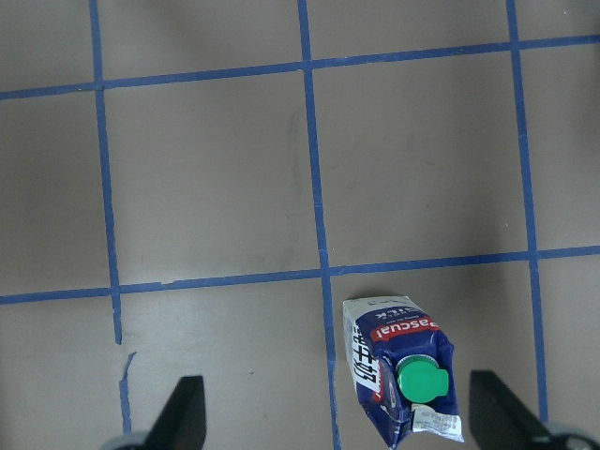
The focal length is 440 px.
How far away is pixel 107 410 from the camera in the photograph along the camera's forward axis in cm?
51.0

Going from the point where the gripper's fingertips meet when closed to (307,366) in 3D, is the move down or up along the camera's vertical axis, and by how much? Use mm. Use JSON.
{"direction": "down", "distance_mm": 105}

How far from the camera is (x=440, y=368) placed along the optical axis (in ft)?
1.01

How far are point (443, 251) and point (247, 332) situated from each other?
0.801 ft

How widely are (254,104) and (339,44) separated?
4.66 inches

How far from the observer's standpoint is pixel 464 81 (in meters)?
0.49

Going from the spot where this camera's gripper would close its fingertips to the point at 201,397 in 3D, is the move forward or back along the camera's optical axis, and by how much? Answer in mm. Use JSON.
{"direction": "back", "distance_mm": 20}

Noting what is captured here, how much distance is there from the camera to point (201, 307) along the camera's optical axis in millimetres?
505

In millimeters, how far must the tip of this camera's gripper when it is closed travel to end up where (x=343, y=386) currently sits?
368

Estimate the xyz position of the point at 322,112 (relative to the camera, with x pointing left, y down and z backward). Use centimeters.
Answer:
(-2.3, -12.8, -49.7)

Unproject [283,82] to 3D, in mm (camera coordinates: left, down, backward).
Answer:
(21, -162, -498)

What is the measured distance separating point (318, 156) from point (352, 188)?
0.05 meters

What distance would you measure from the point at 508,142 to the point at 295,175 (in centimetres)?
24.4

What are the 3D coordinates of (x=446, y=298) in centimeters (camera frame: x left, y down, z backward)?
(-16.5, 8.4, -49.8)

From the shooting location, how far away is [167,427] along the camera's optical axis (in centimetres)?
11.3

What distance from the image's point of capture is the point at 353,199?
0.50 meters

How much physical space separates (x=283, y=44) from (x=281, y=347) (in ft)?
1.14

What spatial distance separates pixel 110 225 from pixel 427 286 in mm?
373

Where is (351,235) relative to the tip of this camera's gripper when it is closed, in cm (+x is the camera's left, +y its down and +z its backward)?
(-4.4, -4.5, -33.9)

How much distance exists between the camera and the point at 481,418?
0.444 feet

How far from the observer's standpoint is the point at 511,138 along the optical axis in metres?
0.49

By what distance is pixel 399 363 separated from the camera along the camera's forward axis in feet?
1.04
